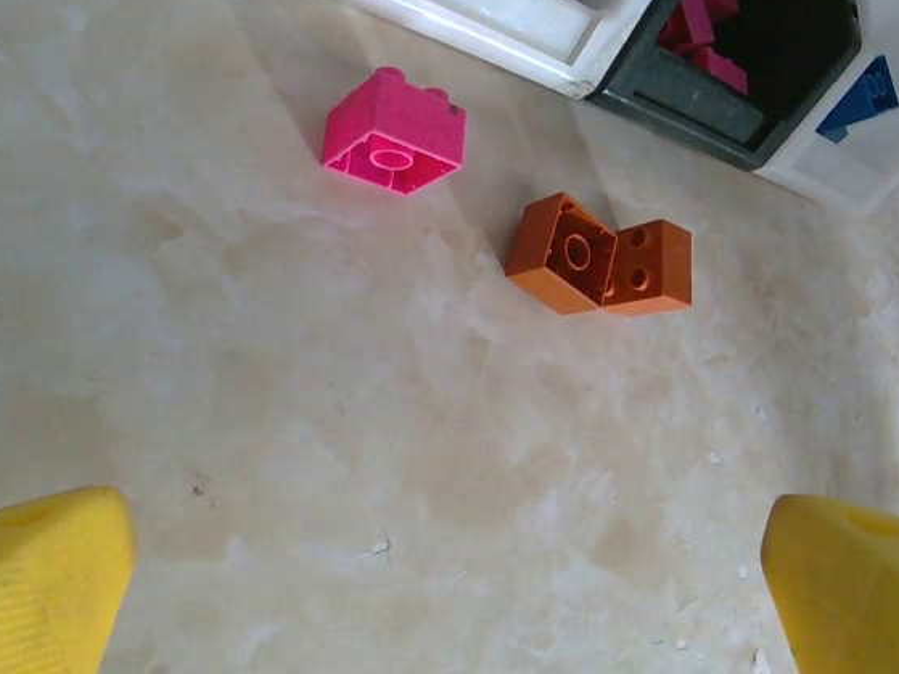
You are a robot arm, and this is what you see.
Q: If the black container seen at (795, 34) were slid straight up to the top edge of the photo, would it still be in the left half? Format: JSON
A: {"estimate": "no"}
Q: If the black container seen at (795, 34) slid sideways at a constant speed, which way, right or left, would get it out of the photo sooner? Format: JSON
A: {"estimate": "right"}
